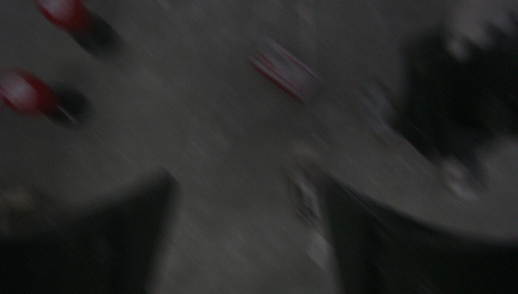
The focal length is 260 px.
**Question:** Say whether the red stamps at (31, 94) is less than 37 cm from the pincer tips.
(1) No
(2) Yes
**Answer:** (2) Yes

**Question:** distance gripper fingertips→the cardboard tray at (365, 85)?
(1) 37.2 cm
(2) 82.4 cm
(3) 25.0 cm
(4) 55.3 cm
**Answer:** (3) 25.0 cm

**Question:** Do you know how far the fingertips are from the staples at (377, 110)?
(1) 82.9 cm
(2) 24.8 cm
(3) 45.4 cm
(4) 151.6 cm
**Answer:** (2) 24.8 cm

